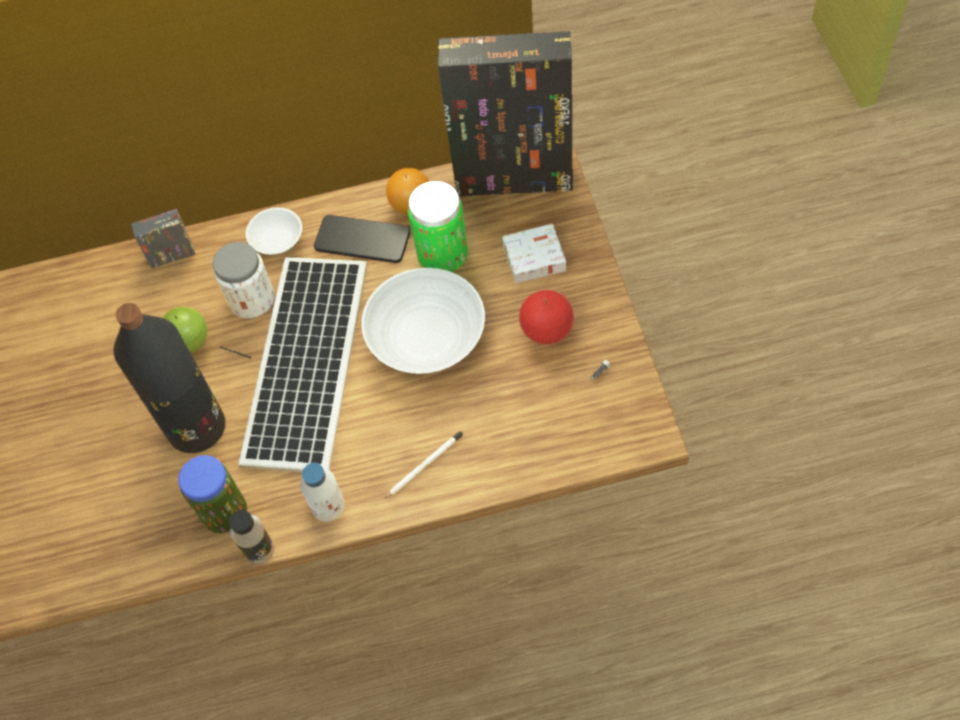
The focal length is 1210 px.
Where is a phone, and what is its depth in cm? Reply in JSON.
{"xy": [362, 238], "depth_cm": 190.4}
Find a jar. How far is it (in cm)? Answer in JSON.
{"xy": [438, 226], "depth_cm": 176.5}
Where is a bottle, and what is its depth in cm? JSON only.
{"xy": [321, 492], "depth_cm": 160.6}
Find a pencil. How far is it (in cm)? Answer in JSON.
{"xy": [425, 464], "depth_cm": 170.1}
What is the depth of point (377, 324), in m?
1.805
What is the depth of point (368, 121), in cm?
223.8
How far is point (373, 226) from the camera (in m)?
1.915
